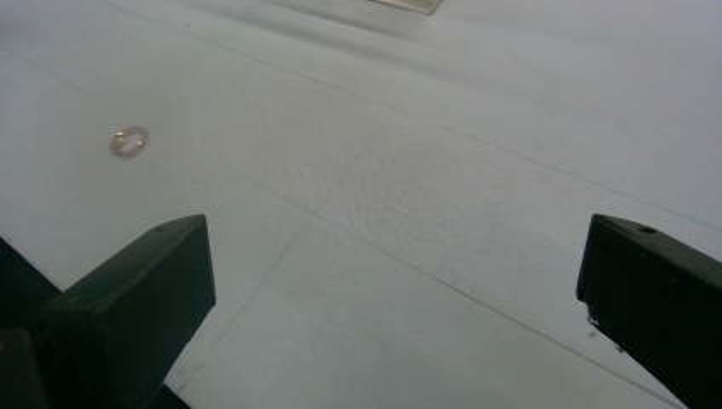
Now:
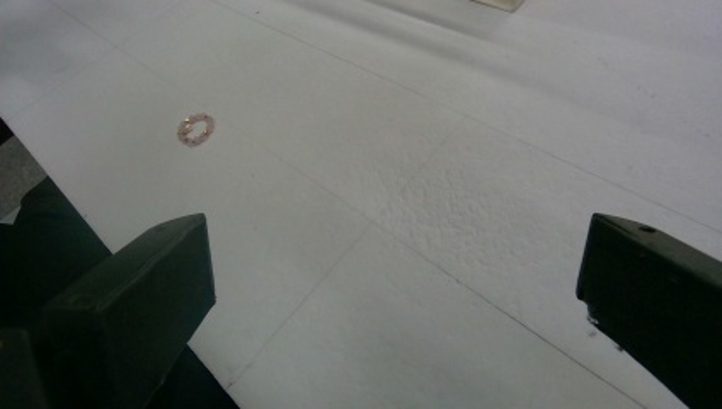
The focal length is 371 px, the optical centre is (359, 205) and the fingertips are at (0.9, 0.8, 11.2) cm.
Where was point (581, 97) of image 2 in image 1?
[494, 86]
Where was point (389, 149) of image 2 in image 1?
[324, 145]
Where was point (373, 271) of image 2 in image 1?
[318, 260]
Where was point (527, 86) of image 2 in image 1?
[447, 79]
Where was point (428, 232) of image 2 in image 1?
[367, 218]
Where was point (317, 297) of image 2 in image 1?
[265, 291]
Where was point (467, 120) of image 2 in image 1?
[396, 113]
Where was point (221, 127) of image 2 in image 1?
[156, 138]
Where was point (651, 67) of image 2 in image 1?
[550, 56]
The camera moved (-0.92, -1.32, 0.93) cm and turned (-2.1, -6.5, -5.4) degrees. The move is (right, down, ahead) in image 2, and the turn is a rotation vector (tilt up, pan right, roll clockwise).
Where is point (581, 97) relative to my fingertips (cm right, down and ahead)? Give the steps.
In image 1: (494, 86)
Lens distortion: small
With the camera's turn undone = (494, 86) rotated by (2.1, 6.5, 5.4) degrees = (558, 80)
Parallax in x = 558 - 581 = -23 px
Pixels from centre = 558 - 359 = 199 px
Depth = (focal length * move right - pixels from centre * move ahead) / parallax = (371 * (-0.92) - 199 * 0.93) / (-23) = (-341.32 - 185.07) / (-23) = -526.39 / (-23) = 22.9 cm
Right of the camera ≈ 13.9 cm
Down from the camera ≈ -6.7 cm
From the fingertips = (right, down, depth) - fingertips = (13.9, -6.7, 22.9) - (0.9, 0.8, 11.2) = (13.0, -7.5, 11.7) cm
Between the fingers? no
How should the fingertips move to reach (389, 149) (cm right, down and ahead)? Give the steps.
In image 1: (324, 145)
Lens distortion: small
With the camera's turn undone = (324, 145) rotated by (2.1, 6.5, 5.4) degrees = (373, 130)
Parallax in y = 130 - 149 = -19 px
Pixels from centre = 130 - 205 = -75 px
Depth = (focal length * move down - pixels from centre * move ahead) / parallax = (371 * (-1.32) - (-75) * 0.93) / (-19) = (-489.72 - (-69.75)) / (-19) = -419.97 / (-19) = 22.1 cm
Right of the camera = (x - centre x) * depth / focal length = (389 - 359) * 22.1 / 371 = 1.8 cm
Down from the camera = (y - centre y) * depth / focal length = (149 - 205) * 22.1 / 371 = -3.3 cm
From the fingertips = (right, down, depth) - fingertips = (1.8, -3.3, 22.1) - (0.9, 0.8, 11.2) = (0.9, -4.1, 10.9) cm
Between the fingers? no
